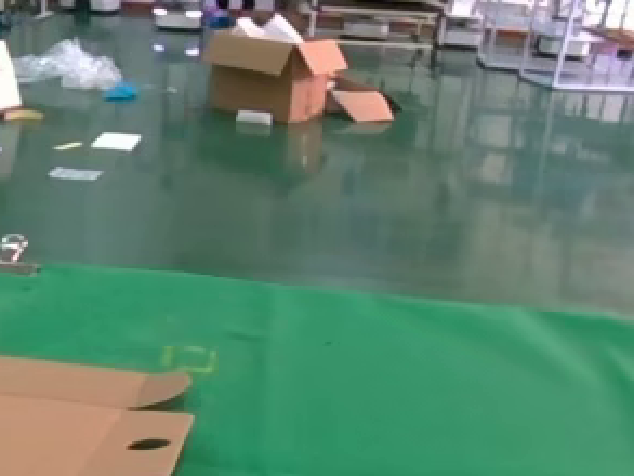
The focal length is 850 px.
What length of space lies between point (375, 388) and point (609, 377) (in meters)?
0.180

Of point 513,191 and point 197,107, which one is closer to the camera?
point 513,191

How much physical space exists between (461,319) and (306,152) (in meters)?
3.152

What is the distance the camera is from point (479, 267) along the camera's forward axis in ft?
9.477

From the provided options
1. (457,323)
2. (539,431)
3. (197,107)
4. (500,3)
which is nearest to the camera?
(539,431)

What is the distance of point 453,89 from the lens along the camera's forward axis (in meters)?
4.993

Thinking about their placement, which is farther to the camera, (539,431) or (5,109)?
(5,109)

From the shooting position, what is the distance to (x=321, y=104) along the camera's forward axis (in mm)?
4417

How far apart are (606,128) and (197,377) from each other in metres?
4.276

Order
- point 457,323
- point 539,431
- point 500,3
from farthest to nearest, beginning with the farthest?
point 500,3 → point 457,323 → point 539,431

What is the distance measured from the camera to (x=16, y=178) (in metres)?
3.196

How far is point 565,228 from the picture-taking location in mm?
3269

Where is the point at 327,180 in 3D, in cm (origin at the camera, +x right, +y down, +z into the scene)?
(3.7, -23.3, 352.9)

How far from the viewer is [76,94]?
169.68 inches

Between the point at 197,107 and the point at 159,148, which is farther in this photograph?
the point at 197,107

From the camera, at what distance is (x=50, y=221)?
9.395 feet

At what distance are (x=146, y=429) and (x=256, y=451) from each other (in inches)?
2.81

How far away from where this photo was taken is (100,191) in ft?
10.424

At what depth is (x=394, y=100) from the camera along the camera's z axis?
4722 mm

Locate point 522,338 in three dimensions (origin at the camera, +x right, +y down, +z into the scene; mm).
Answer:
(163, 81, 696)

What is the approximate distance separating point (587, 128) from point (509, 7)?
5.155ft

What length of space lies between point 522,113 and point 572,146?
0.504 meters

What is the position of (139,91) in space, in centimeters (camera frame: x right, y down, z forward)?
(-94.6, -77.5, 447.9)
